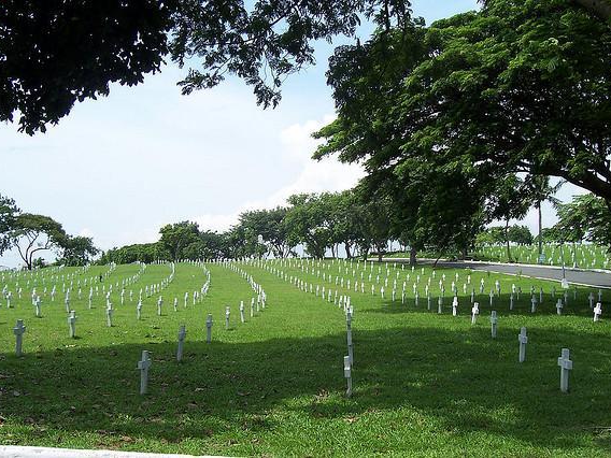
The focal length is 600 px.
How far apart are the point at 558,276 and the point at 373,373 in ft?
97.1

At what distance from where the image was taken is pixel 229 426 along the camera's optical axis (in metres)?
7.55

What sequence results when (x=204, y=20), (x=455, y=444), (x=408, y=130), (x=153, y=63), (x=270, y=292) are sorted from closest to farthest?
(x=455, y=444)
(x=153, y=63)
(x=204, y=20)
(x=408, y=130)
(x=270, y=292)

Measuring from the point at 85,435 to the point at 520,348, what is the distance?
334 inches

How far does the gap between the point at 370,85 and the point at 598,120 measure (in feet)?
25.2

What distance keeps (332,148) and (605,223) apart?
10391 millimetres

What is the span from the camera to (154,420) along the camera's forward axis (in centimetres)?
786

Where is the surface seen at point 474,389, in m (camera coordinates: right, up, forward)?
(2.69, -2.55, 9.40)

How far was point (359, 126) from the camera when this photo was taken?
20.9m

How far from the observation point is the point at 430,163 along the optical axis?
18.7 m

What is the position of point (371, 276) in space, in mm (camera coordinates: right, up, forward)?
(4799, -3468, 43107)

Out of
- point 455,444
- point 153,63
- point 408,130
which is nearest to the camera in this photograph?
point 455,444

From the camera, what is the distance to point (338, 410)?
8360mm

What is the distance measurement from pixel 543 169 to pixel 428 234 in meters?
5.21

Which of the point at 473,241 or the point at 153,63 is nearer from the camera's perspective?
the point at 153,63

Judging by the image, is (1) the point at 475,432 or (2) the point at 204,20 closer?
(1) the point at 475,432

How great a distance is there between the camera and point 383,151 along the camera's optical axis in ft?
68.1

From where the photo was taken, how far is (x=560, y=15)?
17630mm

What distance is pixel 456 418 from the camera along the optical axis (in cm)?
775

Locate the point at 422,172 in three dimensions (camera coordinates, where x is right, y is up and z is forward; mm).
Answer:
(3971, 1921, 20197)

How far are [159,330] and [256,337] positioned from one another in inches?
151

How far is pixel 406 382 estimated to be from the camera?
10096 mm

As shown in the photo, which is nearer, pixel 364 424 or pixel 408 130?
pixel 364 424
